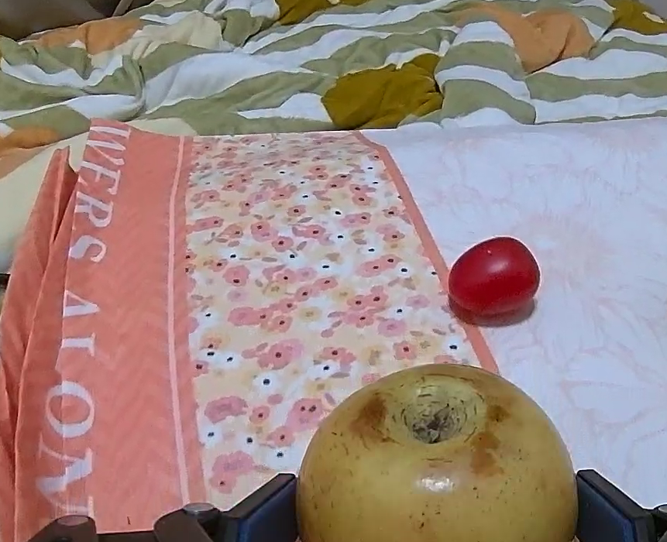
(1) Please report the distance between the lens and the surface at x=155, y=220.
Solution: 28.0 cm
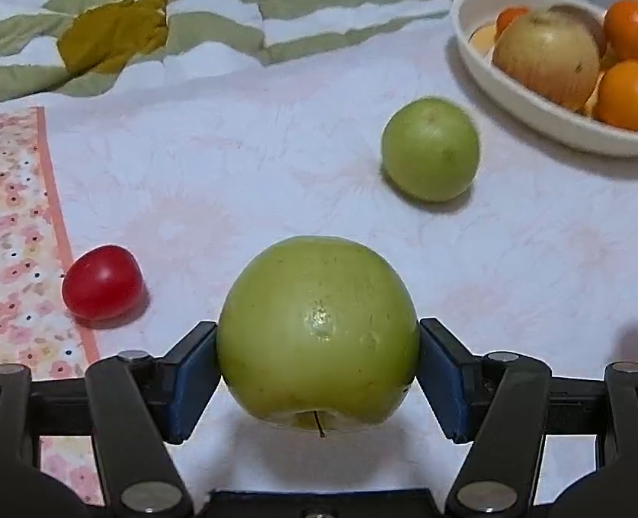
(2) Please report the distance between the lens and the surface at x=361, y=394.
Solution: 13.0 cm
